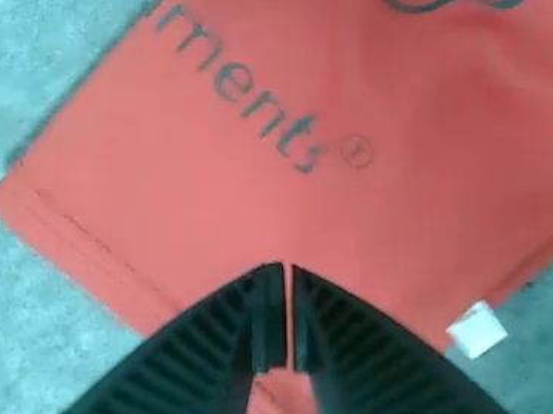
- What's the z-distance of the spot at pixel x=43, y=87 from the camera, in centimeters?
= 22.7
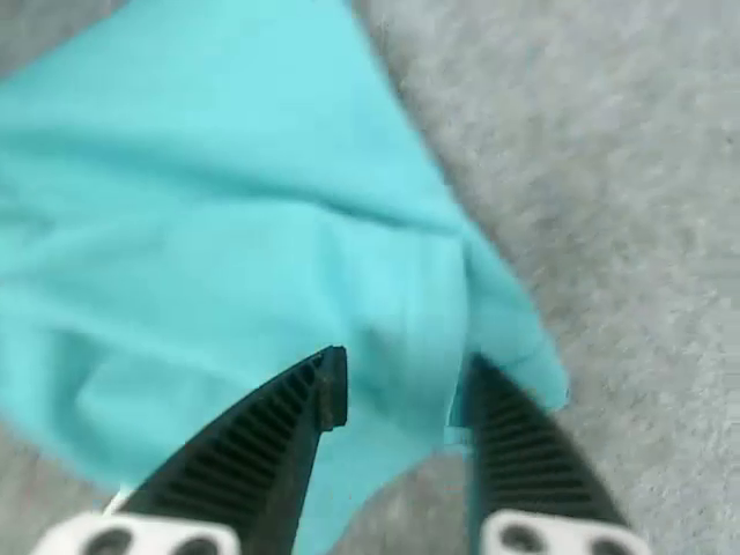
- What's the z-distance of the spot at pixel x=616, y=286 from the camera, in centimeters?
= 21.3
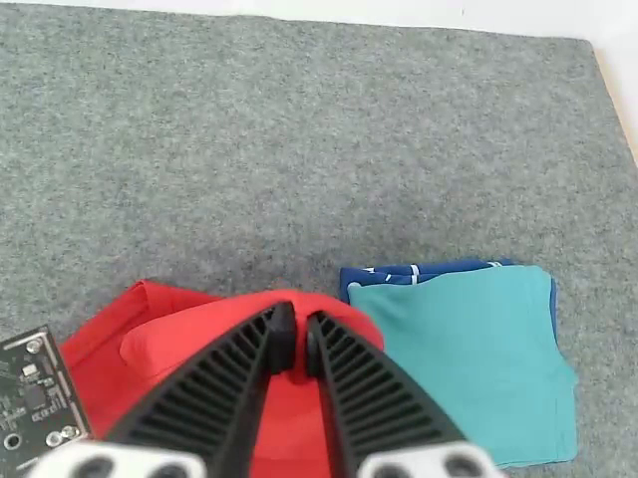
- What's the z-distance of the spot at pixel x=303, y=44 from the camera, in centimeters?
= 44.6
